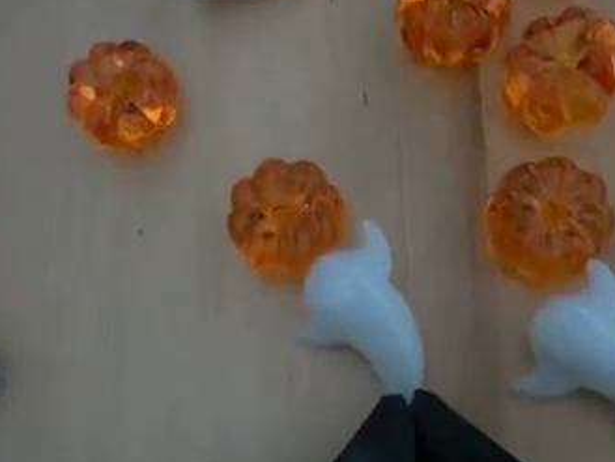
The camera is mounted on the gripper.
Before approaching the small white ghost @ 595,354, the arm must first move 3.3 centimeters to the right and 1.3 centimeters up.
